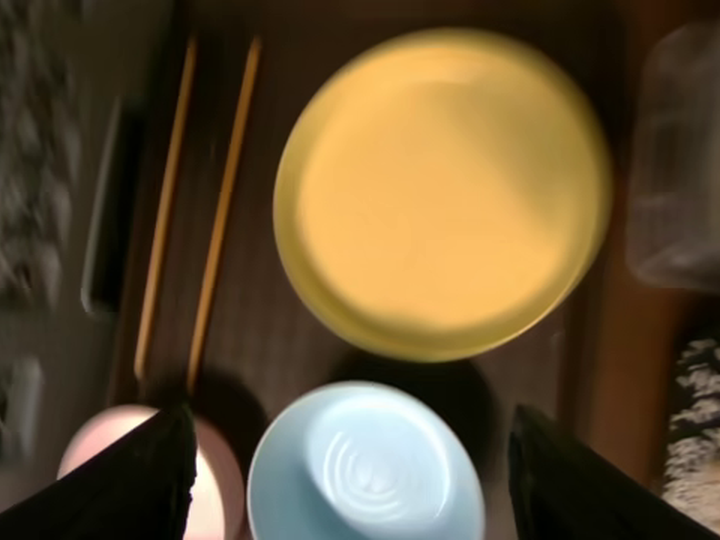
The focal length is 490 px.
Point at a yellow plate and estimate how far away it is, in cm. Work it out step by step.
Position in the image: (441, 203)
Opposite edges: (328, 82), (552, 307)
Size in pixels = √((552 - 328)² + (307 - 82)²) = 317 px
True size ≈ 18.5 cm
Depth = focal length × true size / size in pixels = 490 × 18.5 / 317 = 28.6 cm
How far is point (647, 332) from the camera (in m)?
0.256
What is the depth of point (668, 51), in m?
0.264
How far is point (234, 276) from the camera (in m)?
0.328
